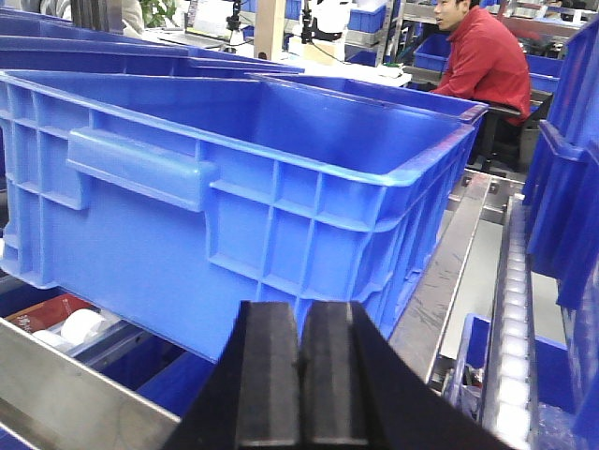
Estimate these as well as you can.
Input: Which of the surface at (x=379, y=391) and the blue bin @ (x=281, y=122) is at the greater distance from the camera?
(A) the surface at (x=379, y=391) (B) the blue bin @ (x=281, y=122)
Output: B
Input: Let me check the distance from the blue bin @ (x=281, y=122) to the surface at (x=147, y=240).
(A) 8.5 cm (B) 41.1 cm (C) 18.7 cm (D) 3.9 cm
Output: B
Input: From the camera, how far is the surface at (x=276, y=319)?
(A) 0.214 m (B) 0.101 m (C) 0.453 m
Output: B
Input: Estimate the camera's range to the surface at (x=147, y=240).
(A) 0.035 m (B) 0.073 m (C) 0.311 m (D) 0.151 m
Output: C
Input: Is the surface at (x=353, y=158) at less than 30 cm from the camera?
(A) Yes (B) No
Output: B
